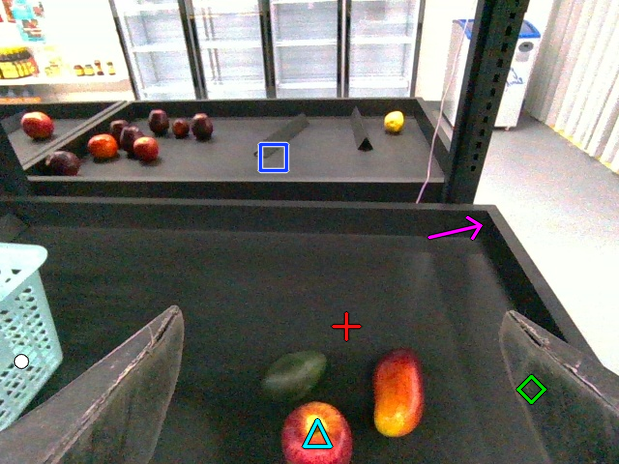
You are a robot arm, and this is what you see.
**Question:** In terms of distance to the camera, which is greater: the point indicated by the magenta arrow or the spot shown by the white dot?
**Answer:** point indicated by the magenta arrow

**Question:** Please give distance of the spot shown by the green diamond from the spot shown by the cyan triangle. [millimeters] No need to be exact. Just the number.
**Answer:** 384

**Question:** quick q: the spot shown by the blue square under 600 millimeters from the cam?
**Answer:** No.

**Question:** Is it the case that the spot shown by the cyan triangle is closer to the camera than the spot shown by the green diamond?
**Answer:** No.

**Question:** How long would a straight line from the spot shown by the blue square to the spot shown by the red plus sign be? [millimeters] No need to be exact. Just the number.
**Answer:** 727

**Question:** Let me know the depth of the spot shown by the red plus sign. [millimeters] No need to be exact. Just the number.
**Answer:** 625

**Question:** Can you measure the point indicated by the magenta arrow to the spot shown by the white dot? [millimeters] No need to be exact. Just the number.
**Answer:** 821

